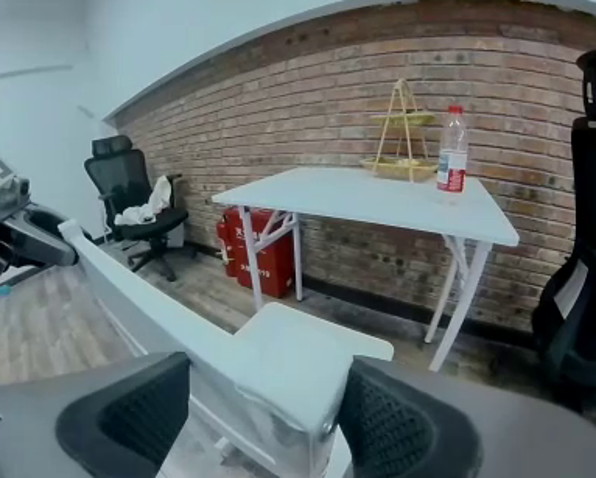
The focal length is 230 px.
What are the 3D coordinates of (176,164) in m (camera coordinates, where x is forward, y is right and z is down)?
(1.723, -0.978, -0.622)

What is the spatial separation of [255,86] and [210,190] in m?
0.799

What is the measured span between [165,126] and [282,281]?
1536 mm

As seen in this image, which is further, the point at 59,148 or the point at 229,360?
the point at 59,148

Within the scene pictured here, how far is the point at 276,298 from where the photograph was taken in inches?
55.51

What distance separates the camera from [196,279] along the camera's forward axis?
1606mm

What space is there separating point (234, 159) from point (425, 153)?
105.9 centimetres

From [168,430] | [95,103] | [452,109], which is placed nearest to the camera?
[168,430]

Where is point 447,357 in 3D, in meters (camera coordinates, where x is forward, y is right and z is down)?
(0.967, 0.709, 0.539)

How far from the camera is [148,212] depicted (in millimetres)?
1652

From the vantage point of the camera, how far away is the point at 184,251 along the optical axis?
2.004 m

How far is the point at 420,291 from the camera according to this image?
112.7 centimetres

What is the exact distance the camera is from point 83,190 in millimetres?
2002

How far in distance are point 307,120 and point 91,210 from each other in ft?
8.680

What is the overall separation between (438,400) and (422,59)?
110.4cm

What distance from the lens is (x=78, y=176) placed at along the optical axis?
1927 mm

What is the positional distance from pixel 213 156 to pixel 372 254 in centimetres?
117.4

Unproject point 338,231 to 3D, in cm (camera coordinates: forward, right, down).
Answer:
(123.9, 21.2, -4.1)

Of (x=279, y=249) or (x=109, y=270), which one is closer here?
(x=109, y=270)

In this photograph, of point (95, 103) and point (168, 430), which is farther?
point (95, 103)

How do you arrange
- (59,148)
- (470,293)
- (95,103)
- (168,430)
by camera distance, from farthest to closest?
1. (95,103)
2. (59,148)
3. (470,293)
4. (168,430)

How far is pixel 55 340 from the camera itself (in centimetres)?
96.2

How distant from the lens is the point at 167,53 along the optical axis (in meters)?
1.149
